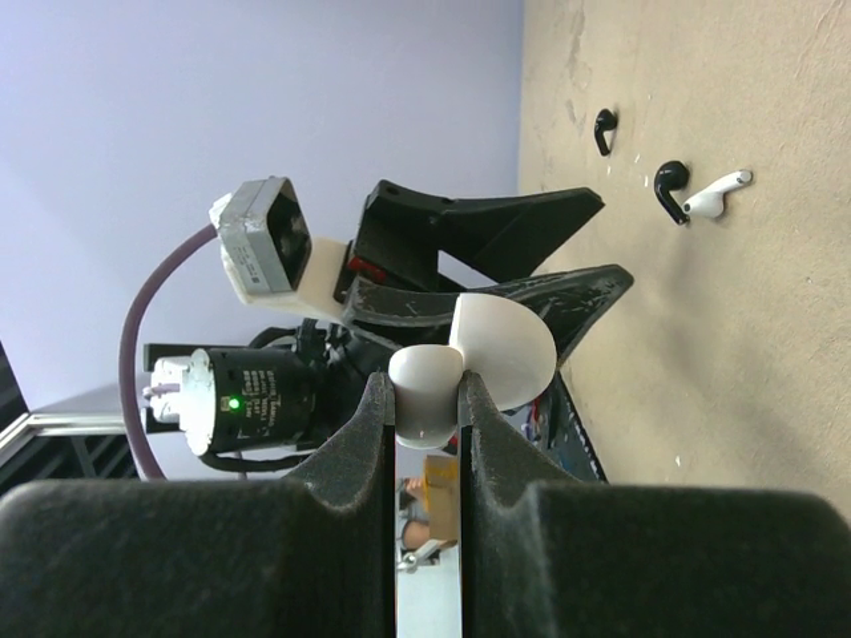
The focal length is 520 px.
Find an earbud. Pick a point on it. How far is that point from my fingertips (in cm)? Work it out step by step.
Where the fingertips would meet: pixel (430, 381), depth ≈ 15.0 cm
Earbud: pixel (708, 202), depth ≈ 23.0 cm
Forward = object depth - fingertip depth = 23.0 - 15.0 = 8.0 cm
Right of the fingertips ≈ 12.2 cm
Down from the fingertips ≈ -7.1 cm
Distance = √(forward² + right² + down²) = √(8.0² + 12.2² + (-7.1)²) = 16.2 cm
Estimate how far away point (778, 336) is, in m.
0.198
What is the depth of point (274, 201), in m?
0.227
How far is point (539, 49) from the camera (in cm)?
60.7
